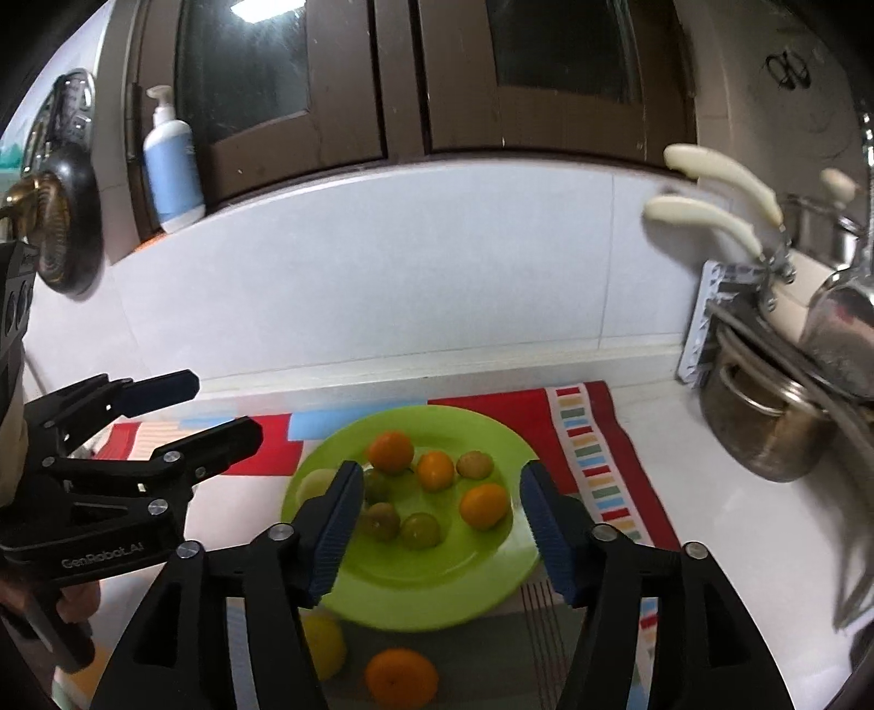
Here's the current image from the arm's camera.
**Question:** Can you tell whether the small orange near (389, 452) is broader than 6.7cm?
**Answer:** nope

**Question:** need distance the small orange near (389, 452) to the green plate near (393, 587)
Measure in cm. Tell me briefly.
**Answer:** The Euclidean distance from the small orange near (389, 452) to the green plate near (393, 587) measures 11.3cm.

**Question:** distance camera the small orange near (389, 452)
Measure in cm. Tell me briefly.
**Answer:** The distance between the lens and the small orange near (389, 452) is 27.3cm.

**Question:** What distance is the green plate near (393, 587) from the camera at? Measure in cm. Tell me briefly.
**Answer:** Seen from the camera, the green plate near (393, 587) lies at a depth of 19.8cm.

